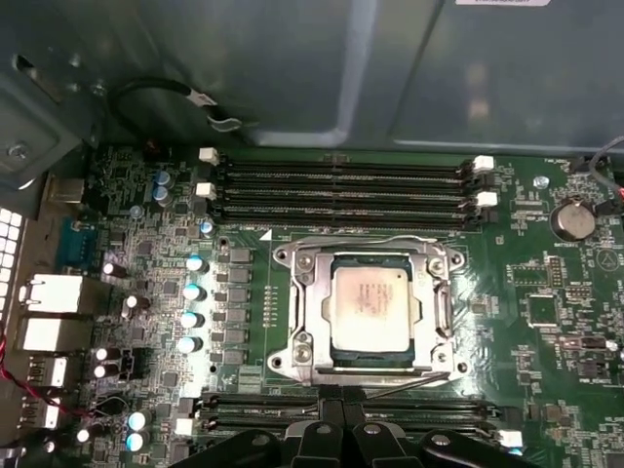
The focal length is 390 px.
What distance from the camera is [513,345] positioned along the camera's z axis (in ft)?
0.65

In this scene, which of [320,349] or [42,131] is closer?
[42,131]

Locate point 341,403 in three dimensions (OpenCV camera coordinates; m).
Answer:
(0.010, 0.057, 0.135)

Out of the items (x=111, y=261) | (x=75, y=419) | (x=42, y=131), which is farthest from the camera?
(x=111, y=261)

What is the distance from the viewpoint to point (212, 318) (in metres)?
0.20

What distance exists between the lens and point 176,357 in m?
0.20

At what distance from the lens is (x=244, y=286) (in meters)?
0.20

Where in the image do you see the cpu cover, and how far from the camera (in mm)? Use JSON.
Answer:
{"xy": [310, 309], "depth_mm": 197}

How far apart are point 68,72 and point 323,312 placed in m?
0.15

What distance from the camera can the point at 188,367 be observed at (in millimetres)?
195

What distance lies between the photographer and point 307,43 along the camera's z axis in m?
0.15

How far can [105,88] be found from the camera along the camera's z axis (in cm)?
17.2

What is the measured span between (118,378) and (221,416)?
56 millimetres

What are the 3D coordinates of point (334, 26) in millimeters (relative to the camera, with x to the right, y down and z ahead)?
(8, -78, 140)

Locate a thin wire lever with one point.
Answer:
(409, 383)

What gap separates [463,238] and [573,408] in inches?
3.94

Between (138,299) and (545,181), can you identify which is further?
(545,181)

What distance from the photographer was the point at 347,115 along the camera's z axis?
0.641ft

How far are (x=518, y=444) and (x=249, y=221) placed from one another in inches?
6.57
